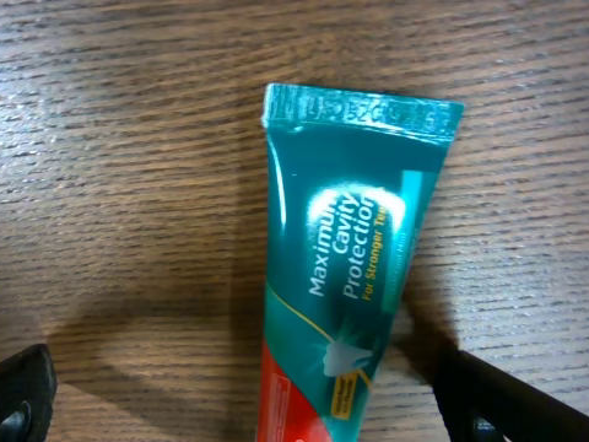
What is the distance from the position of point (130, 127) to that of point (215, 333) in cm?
5.0

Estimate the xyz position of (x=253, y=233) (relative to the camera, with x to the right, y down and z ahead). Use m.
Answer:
(-0.009, 0.003, 0.084)

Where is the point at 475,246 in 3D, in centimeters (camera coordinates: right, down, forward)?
(3.8, 0.5, 8.9)

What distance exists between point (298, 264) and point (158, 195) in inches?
1.24

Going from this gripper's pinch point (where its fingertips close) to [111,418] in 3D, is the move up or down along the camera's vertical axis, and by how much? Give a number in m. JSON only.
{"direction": "down", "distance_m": 0.018}

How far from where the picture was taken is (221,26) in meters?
0.068

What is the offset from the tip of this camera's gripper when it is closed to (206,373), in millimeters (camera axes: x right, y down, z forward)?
(-12, 3, 2)

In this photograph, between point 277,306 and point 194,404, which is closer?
point 277,306

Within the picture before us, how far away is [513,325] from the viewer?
9.8cm

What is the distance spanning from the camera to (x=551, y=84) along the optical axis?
3.05 inches

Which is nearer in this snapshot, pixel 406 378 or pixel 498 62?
pixel 498 62

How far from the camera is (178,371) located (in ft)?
0.315

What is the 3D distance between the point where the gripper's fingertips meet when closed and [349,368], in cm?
2.5

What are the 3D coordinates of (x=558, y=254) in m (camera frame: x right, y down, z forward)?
(0.056, 0.007, 0.091)

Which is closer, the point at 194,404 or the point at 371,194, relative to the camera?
the point at 371,194

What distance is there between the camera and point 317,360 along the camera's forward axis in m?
0.079

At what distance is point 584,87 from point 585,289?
0.146 feet

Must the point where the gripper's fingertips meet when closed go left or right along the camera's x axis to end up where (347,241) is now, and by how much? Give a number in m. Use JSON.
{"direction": "right", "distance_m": 0.020}

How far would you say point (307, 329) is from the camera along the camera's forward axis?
0.253ft

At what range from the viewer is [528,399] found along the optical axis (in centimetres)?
7.1

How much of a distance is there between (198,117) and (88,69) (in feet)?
0.070

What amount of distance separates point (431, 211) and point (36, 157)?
3.18 inches

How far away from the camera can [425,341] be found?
0.097 meters

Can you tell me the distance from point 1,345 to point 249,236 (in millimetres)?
68

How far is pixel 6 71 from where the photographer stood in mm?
68
